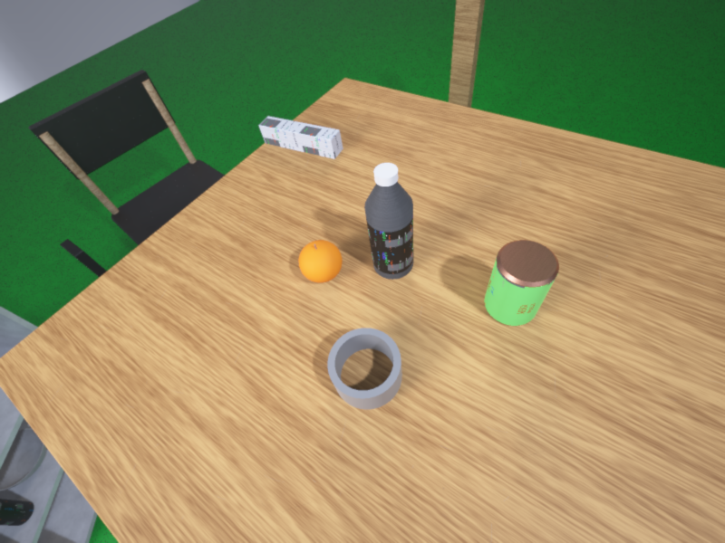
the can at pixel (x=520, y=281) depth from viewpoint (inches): 17
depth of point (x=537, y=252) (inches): 18
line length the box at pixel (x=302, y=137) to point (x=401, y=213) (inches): 16
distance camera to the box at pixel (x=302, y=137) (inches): 31
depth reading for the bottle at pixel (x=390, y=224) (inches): 19
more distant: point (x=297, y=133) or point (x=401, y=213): point (x=297, y=133)
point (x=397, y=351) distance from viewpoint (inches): 19
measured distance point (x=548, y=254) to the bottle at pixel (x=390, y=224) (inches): 8
